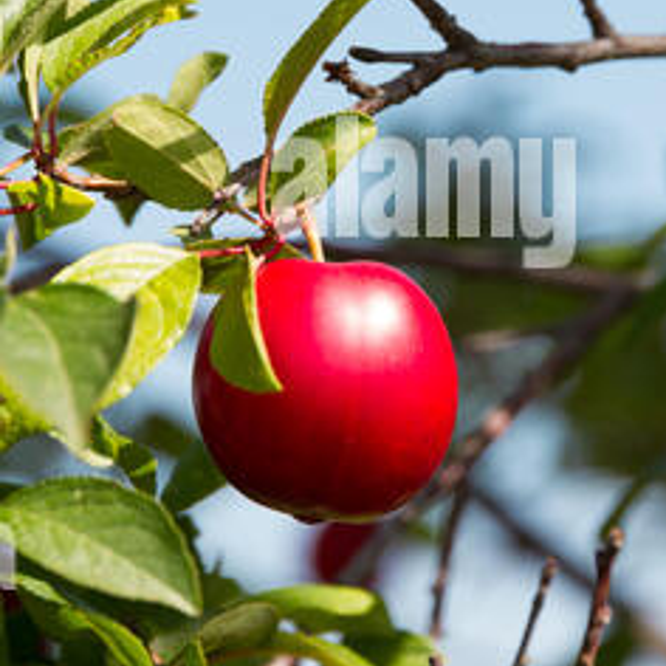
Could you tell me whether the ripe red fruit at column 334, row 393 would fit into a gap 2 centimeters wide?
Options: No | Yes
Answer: No
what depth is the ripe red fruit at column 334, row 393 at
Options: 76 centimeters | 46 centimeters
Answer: 46 centimeters
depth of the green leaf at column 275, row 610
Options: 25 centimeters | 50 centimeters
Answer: 50 centimeters
